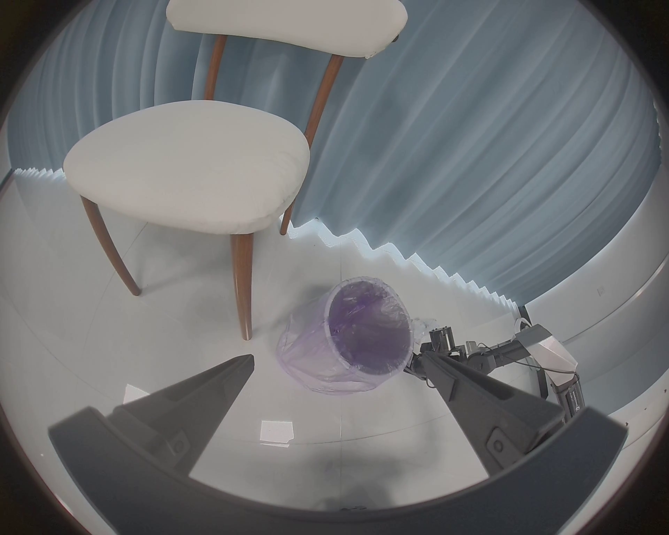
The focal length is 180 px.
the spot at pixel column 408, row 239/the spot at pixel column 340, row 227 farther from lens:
the spot at pixel column 408, row 239
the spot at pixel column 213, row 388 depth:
6 cm
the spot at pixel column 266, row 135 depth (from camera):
24 cm
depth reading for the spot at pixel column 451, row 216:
70 cm
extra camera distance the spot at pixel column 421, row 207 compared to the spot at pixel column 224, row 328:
27 cm
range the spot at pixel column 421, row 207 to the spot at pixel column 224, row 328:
90 cm
